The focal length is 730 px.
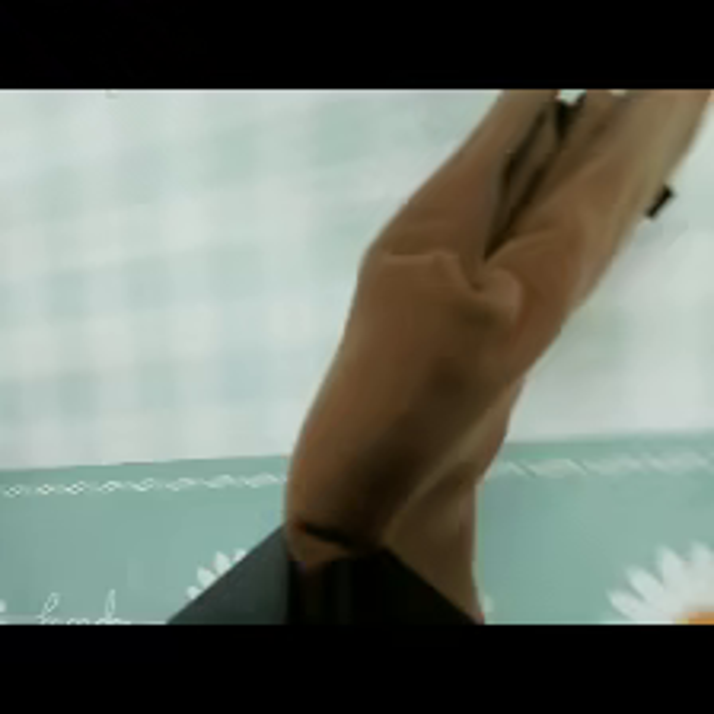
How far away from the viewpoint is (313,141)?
49.2 cm

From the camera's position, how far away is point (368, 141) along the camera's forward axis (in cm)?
47.8

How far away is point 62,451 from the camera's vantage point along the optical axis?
62.2 cm

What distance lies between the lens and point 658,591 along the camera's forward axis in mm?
453

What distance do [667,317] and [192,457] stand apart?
0.35 m

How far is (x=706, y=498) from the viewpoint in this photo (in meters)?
0.44

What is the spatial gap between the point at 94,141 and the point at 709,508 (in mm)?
496

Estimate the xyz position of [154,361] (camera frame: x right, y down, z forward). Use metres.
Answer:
(-0.122, -0.027, 0.572)

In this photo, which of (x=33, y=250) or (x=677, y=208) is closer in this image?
(x=677, y=208)

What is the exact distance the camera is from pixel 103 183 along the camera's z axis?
56.4 cm

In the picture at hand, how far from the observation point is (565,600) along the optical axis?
0.47 metres

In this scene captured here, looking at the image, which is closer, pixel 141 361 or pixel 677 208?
pixel 677 208

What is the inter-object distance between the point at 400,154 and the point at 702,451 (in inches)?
10.22

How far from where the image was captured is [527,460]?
474 mm

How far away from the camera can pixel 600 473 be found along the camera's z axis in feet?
1.51

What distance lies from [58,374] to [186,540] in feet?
0.57

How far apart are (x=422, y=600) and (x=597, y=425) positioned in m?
0.35

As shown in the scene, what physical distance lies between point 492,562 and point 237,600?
15.11 inches

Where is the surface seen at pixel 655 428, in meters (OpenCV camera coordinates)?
(0.209, 0.019, 0.444)

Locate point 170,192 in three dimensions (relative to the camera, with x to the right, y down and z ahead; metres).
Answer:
(-0.103, -0.151, 0.542)
